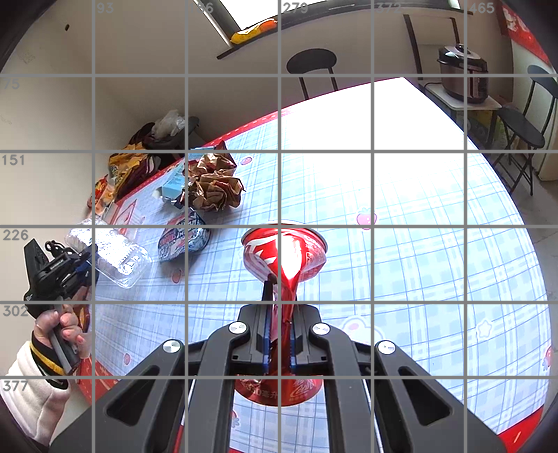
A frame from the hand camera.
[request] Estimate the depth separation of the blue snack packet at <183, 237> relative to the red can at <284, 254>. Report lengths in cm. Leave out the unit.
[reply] 24.2
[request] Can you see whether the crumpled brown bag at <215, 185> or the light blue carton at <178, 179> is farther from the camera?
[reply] light blue carton
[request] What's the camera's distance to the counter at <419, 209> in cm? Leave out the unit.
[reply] 20.0
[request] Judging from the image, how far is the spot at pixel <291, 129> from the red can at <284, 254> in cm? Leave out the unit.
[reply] 38.0
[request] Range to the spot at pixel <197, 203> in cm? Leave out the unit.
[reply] 33.1
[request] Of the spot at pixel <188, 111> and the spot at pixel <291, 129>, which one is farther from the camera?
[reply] spot at pixel <188, 111>
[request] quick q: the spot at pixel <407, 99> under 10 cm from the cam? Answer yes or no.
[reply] No.
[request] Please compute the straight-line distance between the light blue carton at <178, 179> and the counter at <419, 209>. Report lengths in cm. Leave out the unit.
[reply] 48.0
